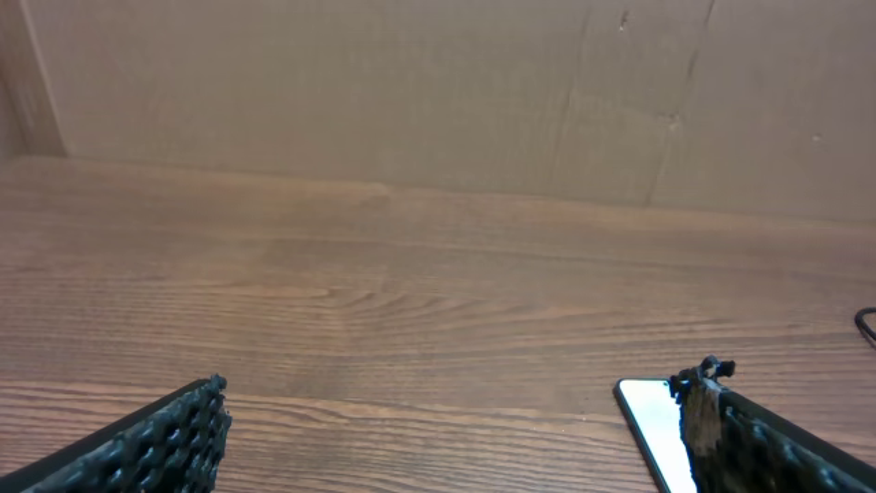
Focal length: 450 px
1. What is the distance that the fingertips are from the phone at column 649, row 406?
267 millimeters.
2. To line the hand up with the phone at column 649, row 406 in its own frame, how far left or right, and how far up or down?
Right by 146 millimeters; down by 161 millimeters.
